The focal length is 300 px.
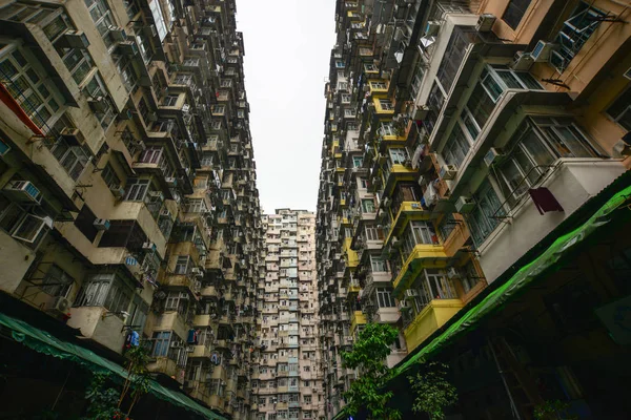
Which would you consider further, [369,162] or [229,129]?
[229,129]

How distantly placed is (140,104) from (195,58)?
9.06m

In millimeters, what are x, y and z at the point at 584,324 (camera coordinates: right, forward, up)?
(6852, 7562, -2937)

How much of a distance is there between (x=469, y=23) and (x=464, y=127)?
184 inches

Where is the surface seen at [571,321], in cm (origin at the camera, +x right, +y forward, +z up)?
(684, 792, -299)

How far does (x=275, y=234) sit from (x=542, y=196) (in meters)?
65.4

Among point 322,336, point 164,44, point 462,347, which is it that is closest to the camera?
point 462,347

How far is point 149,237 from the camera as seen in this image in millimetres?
16844

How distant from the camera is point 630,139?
7.55 m

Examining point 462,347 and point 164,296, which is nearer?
point 462,347

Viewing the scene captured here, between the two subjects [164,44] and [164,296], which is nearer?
[164,296]

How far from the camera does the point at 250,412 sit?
41.2m

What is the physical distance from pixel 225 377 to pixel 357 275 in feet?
50.0

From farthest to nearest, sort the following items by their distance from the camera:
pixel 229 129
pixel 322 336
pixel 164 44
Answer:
pixel 322 336, pixel 229 129, pixel 164 44

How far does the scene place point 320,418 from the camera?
146 ft

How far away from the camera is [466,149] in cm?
1309

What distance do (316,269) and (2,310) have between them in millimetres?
54085

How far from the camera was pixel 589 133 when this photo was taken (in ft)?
30.1

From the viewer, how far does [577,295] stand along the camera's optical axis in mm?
7883

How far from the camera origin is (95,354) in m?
11.3

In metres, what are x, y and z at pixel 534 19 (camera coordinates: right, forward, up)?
(7.82, 10.58, 6.81)

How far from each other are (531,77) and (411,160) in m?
9.11

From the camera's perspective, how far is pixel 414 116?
17156mm
